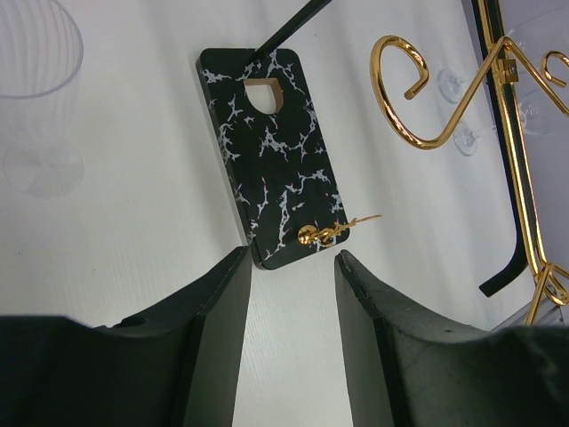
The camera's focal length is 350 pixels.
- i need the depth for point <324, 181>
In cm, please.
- 45.1 centimetres from the camera.
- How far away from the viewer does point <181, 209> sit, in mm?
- Roughly 368 millimetres from the viewpoint.
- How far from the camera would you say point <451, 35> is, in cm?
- It's about 70.1 centimetres away.
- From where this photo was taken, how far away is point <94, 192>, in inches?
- Maybe 12.9 inches.
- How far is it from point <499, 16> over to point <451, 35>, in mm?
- Around 581 millimetres, point to point.
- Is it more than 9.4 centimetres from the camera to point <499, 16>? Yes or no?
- Yes
